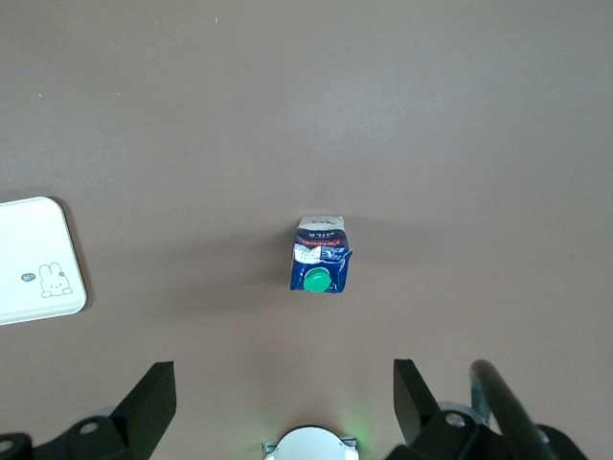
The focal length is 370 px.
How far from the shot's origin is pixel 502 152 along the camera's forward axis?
0.624 meters

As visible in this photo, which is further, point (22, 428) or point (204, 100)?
point (22, 428)

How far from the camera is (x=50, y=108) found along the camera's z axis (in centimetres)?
62.5

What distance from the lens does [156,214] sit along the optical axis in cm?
65.6

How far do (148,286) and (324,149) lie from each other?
0.404m

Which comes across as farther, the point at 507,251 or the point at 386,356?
the point at 386,356

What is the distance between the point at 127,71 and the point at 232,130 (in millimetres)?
197

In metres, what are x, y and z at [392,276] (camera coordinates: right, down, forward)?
(0.150, 0.081, 0.669)

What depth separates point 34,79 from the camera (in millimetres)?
616

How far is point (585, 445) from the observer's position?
0.725m

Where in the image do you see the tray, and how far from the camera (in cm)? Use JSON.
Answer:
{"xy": [37, 259], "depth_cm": 66.9}

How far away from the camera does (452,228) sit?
65.0cm

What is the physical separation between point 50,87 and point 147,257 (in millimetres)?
327

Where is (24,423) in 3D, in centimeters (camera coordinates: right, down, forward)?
(-57.1, 38.5, 74.0)

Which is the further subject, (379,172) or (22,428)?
(22,428)

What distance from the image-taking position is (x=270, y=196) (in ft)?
2.119

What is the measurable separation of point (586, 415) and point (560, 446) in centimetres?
84.0

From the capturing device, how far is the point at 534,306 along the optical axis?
674mm

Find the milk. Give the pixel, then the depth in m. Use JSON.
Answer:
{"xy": [321, 259], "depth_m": 0.459}
